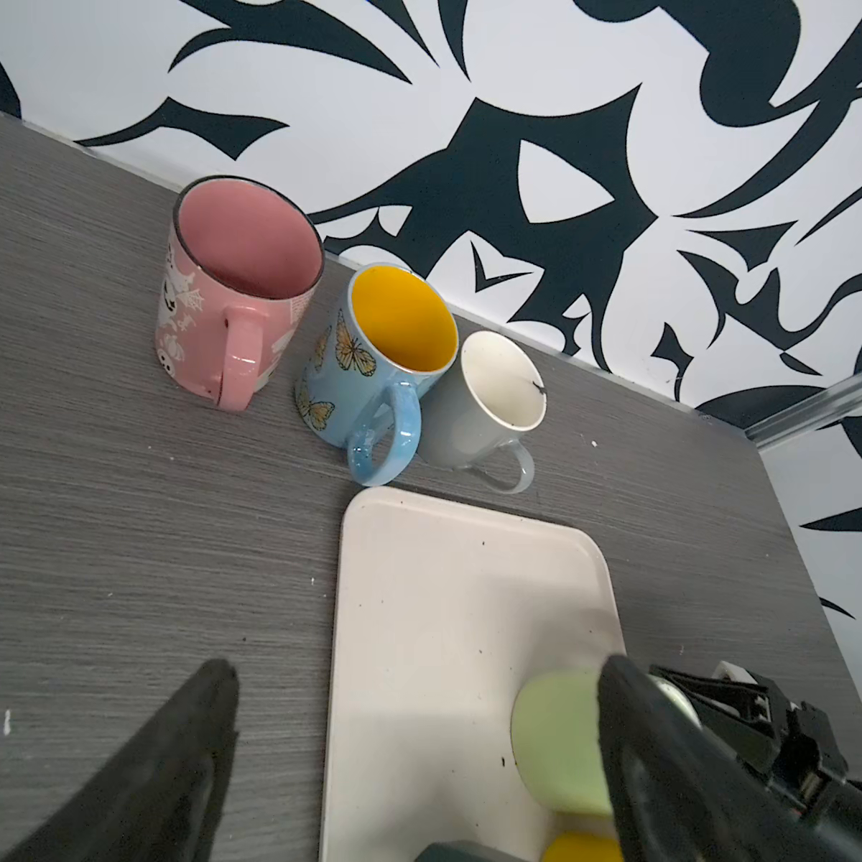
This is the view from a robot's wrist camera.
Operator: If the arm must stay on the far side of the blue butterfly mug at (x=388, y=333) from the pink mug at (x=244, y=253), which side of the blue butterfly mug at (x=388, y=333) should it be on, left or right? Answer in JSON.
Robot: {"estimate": "right"}
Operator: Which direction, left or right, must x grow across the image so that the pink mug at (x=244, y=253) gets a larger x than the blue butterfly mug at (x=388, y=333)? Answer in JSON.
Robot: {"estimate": "left"}
